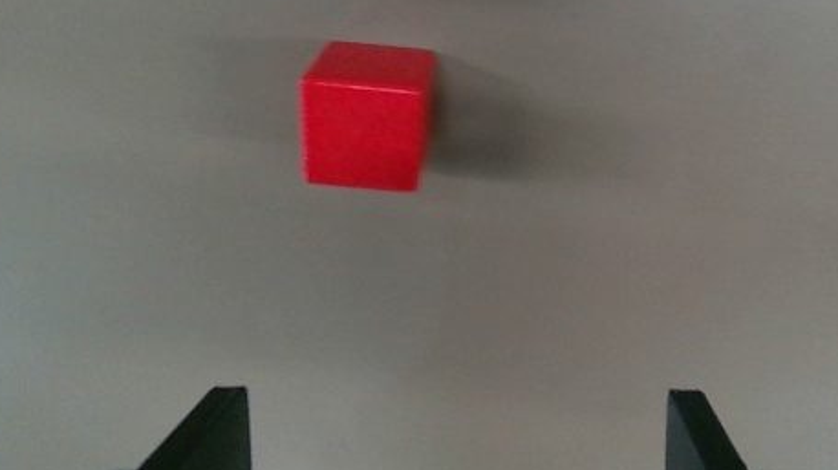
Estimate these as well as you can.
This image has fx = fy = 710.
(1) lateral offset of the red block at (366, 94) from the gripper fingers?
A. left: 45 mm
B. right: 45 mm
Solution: A
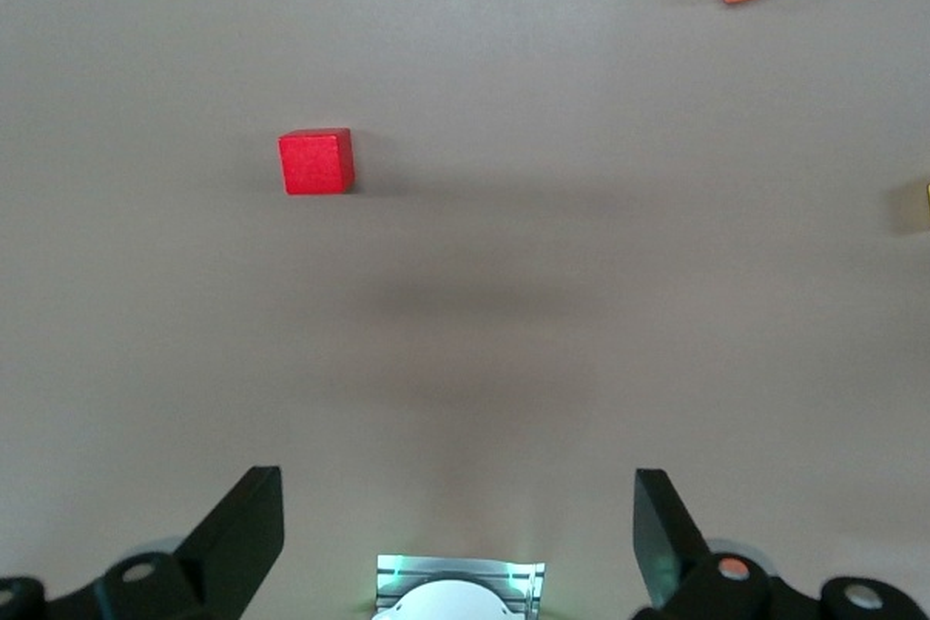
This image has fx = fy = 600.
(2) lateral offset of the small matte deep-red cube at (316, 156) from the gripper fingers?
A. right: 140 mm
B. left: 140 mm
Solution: B
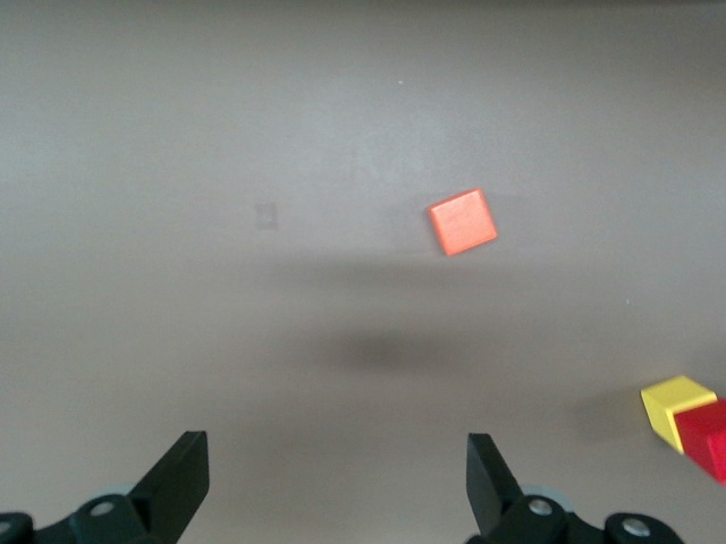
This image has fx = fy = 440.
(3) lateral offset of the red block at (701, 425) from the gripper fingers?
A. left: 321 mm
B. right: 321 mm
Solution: B
